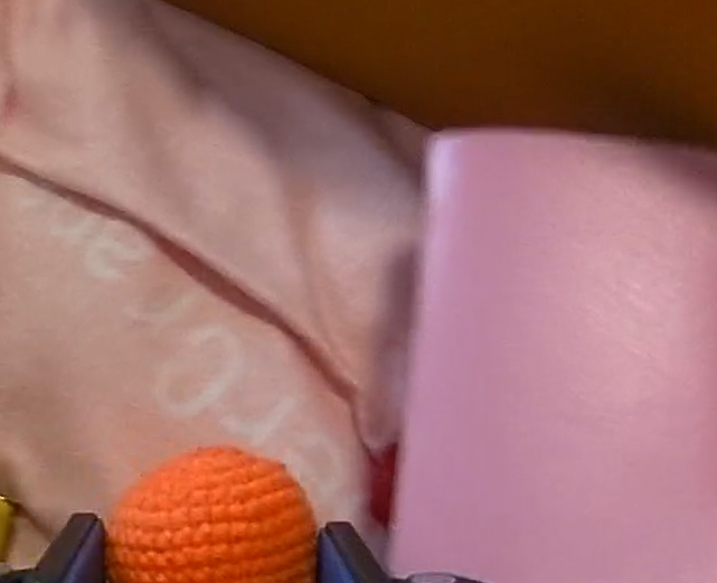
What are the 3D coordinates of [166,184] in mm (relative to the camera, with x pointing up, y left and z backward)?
(27, 47, -204)

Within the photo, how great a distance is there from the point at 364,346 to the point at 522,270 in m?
0.055

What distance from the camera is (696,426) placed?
0.488 ft

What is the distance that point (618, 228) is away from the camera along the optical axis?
6.40 inches

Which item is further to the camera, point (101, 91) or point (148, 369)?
point (101, 91)

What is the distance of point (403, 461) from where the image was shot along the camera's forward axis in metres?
0.158

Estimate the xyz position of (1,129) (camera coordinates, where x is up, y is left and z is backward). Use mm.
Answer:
(47, 98, -217)

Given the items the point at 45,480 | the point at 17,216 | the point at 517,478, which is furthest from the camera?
the point at 17,216

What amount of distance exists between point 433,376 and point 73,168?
107 millimetres

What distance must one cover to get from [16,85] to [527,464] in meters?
0.172

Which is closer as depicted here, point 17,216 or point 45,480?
point 45,480

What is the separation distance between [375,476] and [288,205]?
7.2 centimetres

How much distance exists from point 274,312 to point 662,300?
0.296 feet

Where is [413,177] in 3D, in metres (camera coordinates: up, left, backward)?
(0.030, -0.015, -0.221)

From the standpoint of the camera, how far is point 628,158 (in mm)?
167

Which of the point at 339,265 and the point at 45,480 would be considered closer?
the point at 45,480

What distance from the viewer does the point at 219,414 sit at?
188mm

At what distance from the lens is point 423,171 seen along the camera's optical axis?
0.223m

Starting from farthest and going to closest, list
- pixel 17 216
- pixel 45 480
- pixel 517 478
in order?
pixel 17 216
pixel 45 480
pixel 517 478

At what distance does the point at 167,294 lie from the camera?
19.5 cm

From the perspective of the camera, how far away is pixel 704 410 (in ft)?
0.491

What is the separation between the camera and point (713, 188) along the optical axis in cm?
16.4

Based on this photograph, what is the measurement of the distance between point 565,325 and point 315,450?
0.066m
